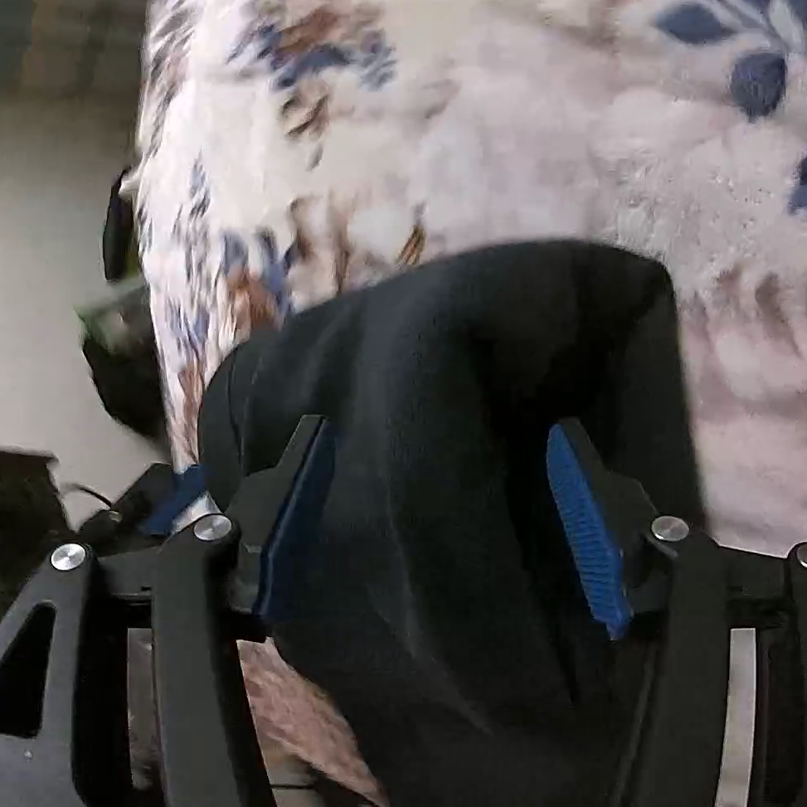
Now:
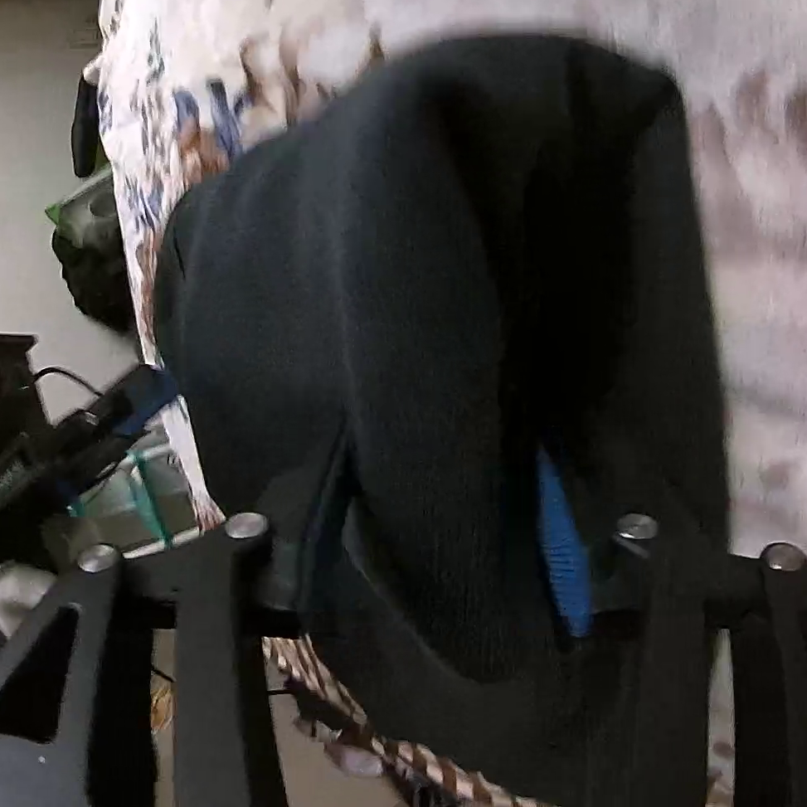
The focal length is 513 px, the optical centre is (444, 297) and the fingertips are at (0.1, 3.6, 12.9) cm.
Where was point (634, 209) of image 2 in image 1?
[631, 383]
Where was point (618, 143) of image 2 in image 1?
[617, 330]
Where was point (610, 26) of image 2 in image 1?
[614, 222]
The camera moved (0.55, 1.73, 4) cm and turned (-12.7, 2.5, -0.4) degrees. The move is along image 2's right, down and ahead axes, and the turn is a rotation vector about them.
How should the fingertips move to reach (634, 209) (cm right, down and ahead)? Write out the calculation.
Same point in image 1: (631, 383)
Lens distortion: too large to triangulate
Depth by eye ≈ 13.9 cm
Right of the camera ≈ 5.5 cm
Down from the camera ≈ -2.5 cm
Offset = (right, down, depth) − fingertips = (5.5, -2.5, 13.9) − (0.1, 3.6, 12.9) = (5.4, -6.1, 1.0) cm
Is that point where the fingertips would close? no
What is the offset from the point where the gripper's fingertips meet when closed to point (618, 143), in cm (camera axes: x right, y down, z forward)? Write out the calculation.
Same point in image 1: (617, 330)
Lens distortion: too large to triangulate
Depth by eye ≈ 13.6 cm
Right of the camera ≈ 5.0 cm
Down from the camera ≈ -4.4 cm
Offset = (right, down, depth) − fingertips = (5.0, -4.4, 13.6) − (0.1, 3.6, 12.9) = (4.9, -8.0, 0.7) cm
Is that point where the fingertips would close? no
